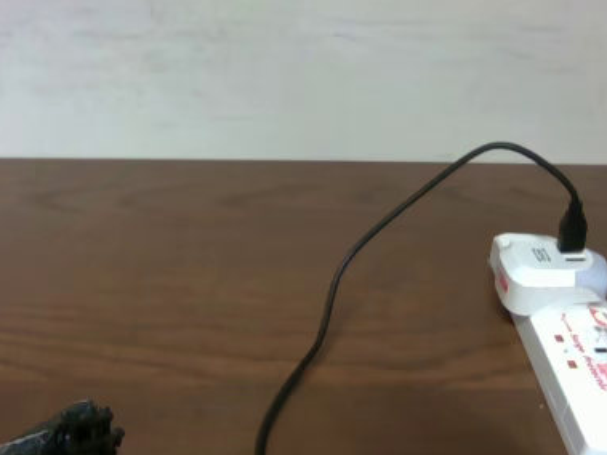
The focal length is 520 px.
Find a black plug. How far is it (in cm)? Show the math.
Position in the image: (574, 221)
Edge pixels: (570, 251), (576, 200)
Size in the image = √((576 - 570)² + (251 - 200)²) = 51 px
Real size ≈ 3.4 cm
Depth = focal length · real size / size in the image = 520 · 3.4 / 51 = 34.7 cm
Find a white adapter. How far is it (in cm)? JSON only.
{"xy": [588, 361], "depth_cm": 30.7}
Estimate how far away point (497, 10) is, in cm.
53.4
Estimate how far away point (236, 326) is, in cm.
37.0
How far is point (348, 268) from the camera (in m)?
0.435
